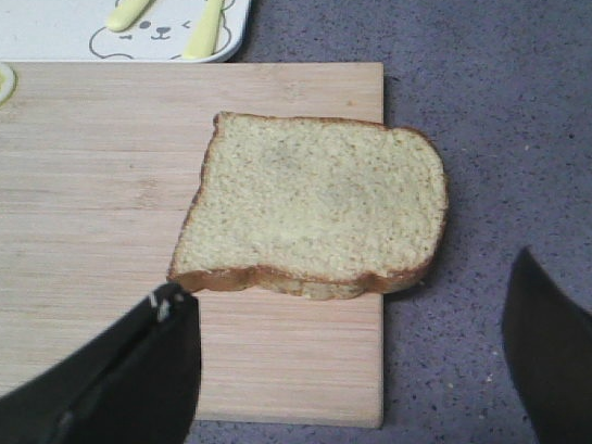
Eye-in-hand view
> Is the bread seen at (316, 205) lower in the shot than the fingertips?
No.
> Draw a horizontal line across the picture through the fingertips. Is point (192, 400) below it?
Yes.
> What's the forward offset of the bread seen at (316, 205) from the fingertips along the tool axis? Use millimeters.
166 mm from the fingertips.
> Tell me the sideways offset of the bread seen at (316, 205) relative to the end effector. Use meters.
0.015 m left.
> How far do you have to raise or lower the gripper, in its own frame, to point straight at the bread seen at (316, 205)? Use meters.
Go 0.048 m down.
